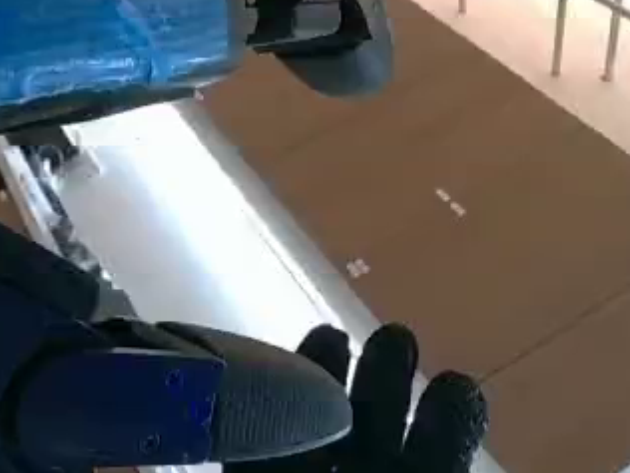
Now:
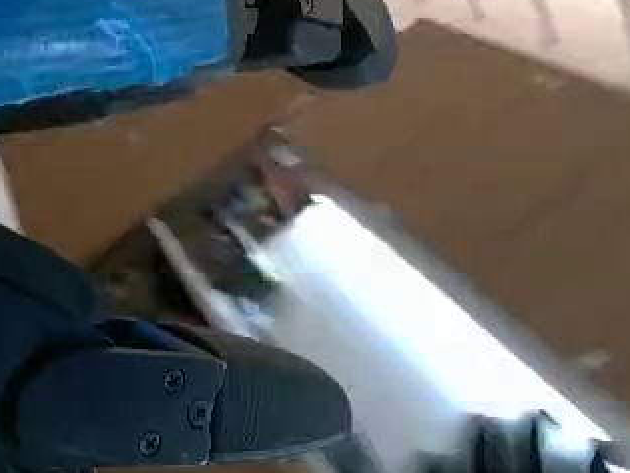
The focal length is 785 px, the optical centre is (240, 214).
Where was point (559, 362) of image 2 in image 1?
[328, 268]
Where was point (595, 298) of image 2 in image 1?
[373, 212]
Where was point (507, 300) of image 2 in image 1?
[295, 202]
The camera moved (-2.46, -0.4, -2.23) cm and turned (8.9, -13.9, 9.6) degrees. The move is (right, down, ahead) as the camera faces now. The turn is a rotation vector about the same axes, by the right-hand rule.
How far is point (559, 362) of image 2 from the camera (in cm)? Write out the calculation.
Same point in image 1: (328, 268)
Lens distortion: small
Corrected for the turn = (328, 268) rotated by (-8.9, 13.9, -9.6) degrees = (554, 366)
Parallax in x = 554 - 559 = -5 px, too small to triangulate
Estimated depth ≈ 200.3 cm
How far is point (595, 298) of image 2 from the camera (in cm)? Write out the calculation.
Same point in image 1: (373, 212)
Lens distortion: small
Corrected for the turn = (373, 212) rotated by (-8.9, 13.9, -9.6) degrees = (592, 298)
Parallax in x = 592 - 595 = -3 px, too small to triangulate
Estimated depth ≈ 208.1 cm
